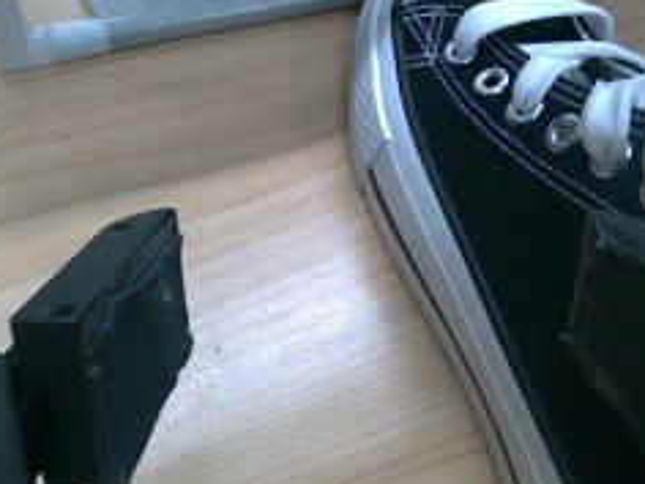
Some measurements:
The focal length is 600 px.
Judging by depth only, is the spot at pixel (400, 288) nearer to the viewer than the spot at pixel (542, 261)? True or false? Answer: false
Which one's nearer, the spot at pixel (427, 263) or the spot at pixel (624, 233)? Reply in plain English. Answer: Between the spot at pixel (624, 233) and the spot at pixel (427, 263), the nearer to the camera turns out to be the spot at pixel (624, 233).
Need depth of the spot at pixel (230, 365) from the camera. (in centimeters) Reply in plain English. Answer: The distance from the camera to the spot at pixel (230, 365) is 15.8 centimeters.
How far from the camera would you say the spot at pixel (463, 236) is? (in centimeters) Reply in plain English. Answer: Relative to the camera, the spot at pixel (463, 236) sits at a depth of 15.5 centimeters.
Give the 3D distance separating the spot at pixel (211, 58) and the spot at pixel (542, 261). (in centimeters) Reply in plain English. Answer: The spot at pixel (542, 261) lies at a distance from the spot at pixel (211, 58) of about 13.7 centimeters.
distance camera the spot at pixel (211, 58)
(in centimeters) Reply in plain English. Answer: The spot at pixel (211, 58) lies at roughly 21.4 centimeters from the camera.
